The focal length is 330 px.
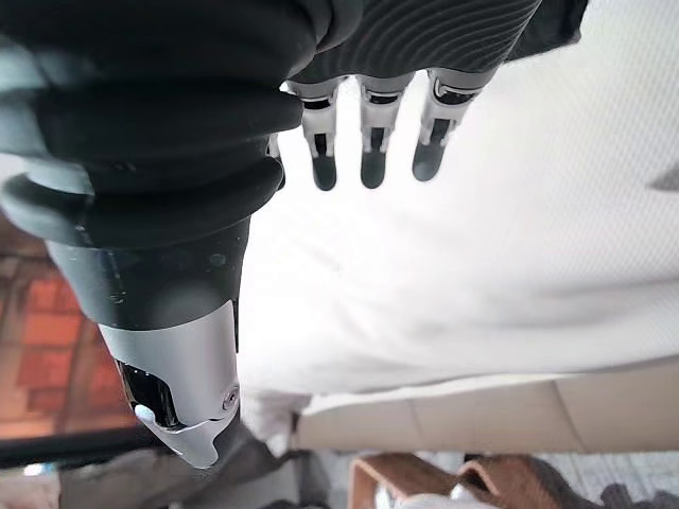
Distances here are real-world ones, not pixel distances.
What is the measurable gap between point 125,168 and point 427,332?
1.171 feet

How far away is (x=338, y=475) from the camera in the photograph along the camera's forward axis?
3.535ft

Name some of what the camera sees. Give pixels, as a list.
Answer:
- basket (424, 491)

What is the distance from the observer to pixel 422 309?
0.35 m

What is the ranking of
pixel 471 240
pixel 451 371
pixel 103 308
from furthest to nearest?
pixel 451 371
pixel 471 240
pixel 103 308

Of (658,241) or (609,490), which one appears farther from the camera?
(609,490)

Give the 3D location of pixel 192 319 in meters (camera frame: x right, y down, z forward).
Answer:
(-0.028, 0.011, 0.071)

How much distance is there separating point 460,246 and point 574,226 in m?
0.08

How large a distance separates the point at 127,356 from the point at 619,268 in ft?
0.97

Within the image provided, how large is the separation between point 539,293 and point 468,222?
0.08 meters

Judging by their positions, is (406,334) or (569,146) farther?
(406,334)

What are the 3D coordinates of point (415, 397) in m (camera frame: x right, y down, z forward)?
(0.143, 0.209, 0.542)

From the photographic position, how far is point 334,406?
2.383 feet

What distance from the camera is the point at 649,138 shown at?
201mm

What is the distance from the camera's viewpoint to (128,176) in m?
0.05

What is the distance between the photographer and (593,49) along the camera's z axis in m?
0.21

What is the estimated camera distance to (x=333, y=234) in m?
0.43

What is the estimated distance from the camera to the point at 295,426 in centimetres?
88.1
